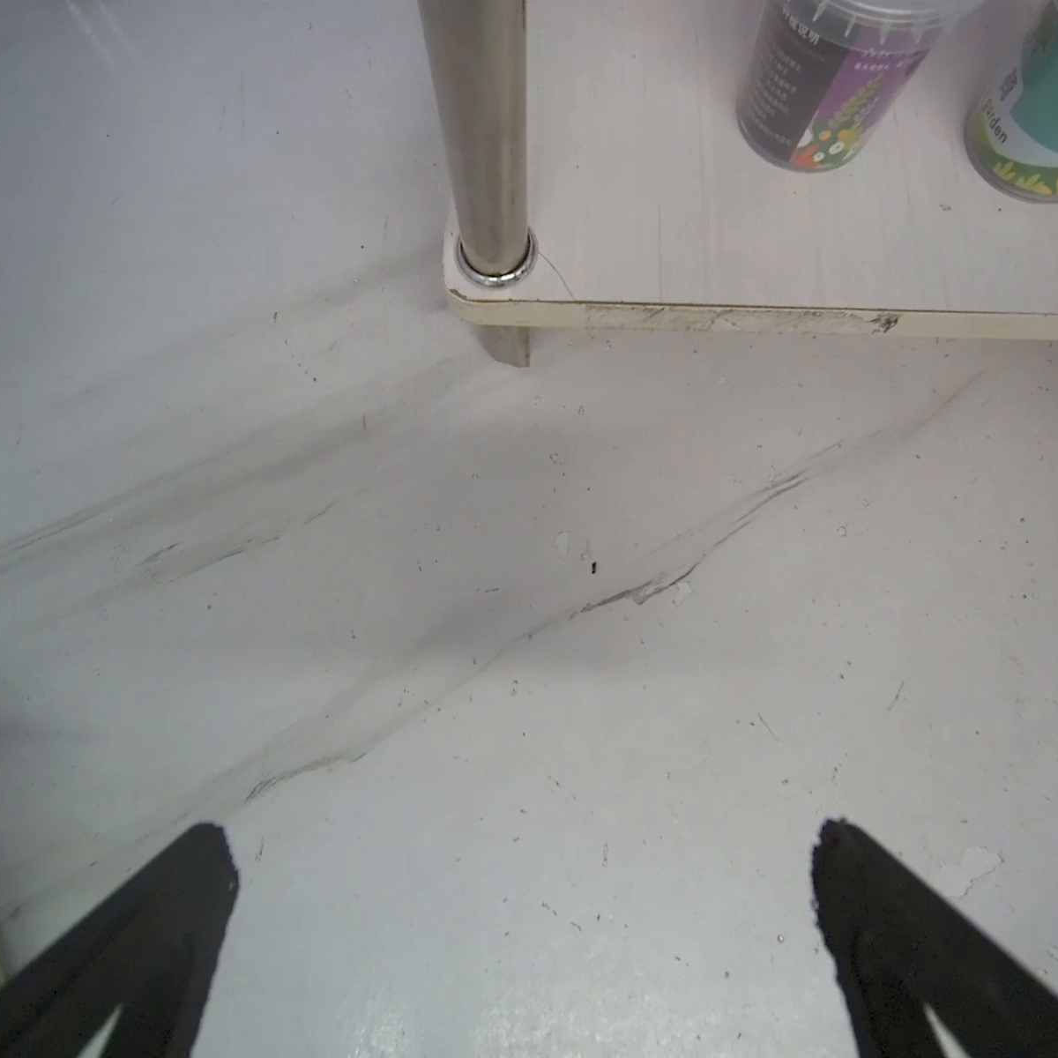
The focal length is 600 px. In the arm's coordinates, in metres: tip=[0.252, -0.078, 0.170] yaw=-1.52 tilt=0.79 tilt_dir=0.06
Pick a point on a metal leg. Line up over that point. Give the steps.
Metal leg: pixel (488, 204)
Going straight down, the gripper lands at: (534, 781)
Gap right in the picture: about -0.014 m
Gap up in the picture: about 0.167 m
Picture right, in the arm's axes = (cos(yaw), sin(yaw)) = (cos(-1.52), sin(-1.52)) = (0.051, -0.999)
Picture up, in the arm's axes = (-sin(yaw), cos(yaw)) = (0.999, 0.051)
Move = gap right * picture right + gap up * picture up = -0.014 * (0.051, -0.999) + 0.167 * (0.999, 0.051) = (0.166, 0.023) m
Goal = tip + move = (0.252, -0.078) + (0.166, 0.023) = (0.418, -0.055) m
Distance to move = sqrt(0.166^2 + 0.023^2) = 0.168 m
Lined up before the move (within 0.02 m)? 0.168 >= 0.02, so no
